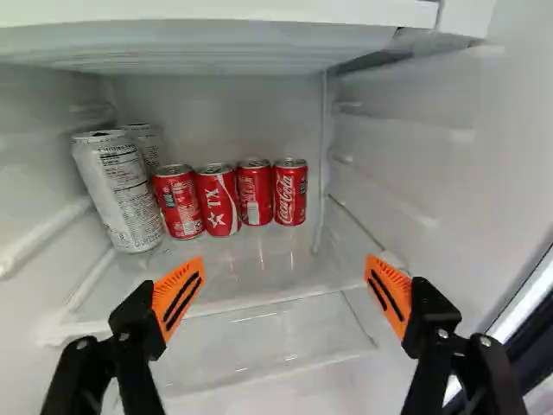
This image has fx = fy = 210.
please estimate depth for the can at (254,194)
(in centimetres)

32.3 centimetres

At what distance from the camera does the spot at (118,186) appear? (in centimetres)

24.5 centimetres

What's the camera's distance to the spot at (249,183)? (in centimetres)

31.4 centimetres

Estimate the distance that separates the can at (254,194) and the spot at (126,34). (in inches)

8.7 inches

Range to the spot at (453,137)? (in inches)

7.3 inches

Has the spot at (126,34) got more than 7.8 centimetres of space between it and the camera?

yep

